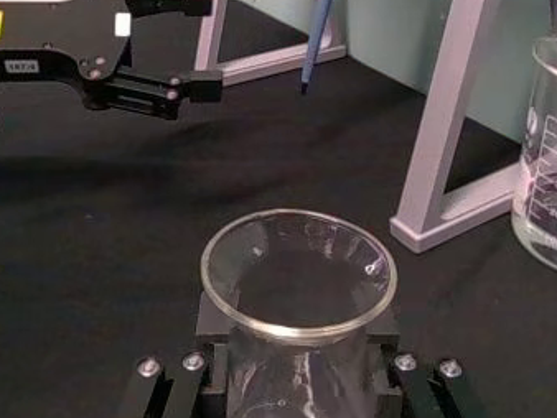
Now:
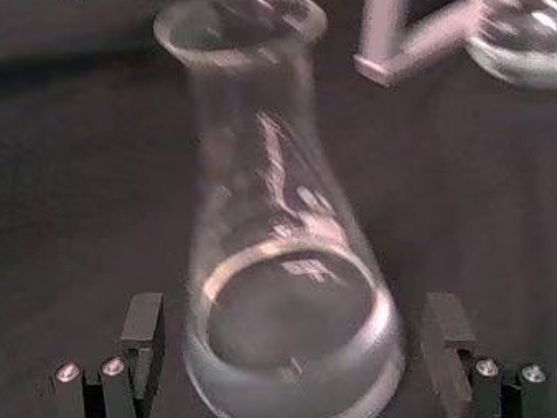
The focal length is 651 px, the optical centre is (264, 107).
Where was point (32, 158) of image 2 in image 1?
[29, 286]
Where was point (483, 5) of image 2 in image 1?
[535, 185]
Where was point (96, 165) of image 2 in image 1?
[97, 306]
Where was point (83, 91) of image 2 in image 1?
[95, 209]
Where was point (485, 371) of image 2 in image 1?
on the gripper
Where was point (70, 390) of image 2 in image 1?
on the gripper
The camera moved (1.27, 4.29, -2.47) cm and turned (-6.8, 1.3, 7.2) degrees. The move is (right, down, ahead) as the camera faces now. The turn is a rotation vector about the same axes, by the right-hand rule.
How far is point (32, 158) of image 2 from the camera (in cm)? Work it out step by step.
Match in image 1: (29, 286)
Lens distortion: small
Without the rotation = (29, 286) rotated by (6.8, -1.3, -7.2) degrees = (38, 235)
Parallax in y = 235 − 158 = 77 px
Pixels from centre = 235 − 107 = 128 px
Depth = (focal length × move down − pixels from centre × move ahead) ÷ parallax = (651 × 4.29 − 128 × (-2.47)) ÷ 77 = (2792.79 − (-316.16)) ÷ 77 = 3108.95 ÷ 77 = 40.4 cm
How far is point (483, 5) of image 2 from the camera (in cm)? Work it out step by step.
Match in image 1: (535, 185)
Lens distortion: small
Without the rotation = (535, 185) rotated by (6.8, -1.3, -7.2) degrees = (519, 74)
Parallax in y = 74 − 5 = 69 px
Pixels from centre = 74 − 107 = -33 px
Depth = (focal length × move down − pixels from centre × move ahead) ÷ parallax = (651 × 4.29 − (-33) × (-2.47)) ÷ 69 = (2792.79 − 81.51) ÷ 69 = 2711.28 ÷ 69 = 39.3 cm
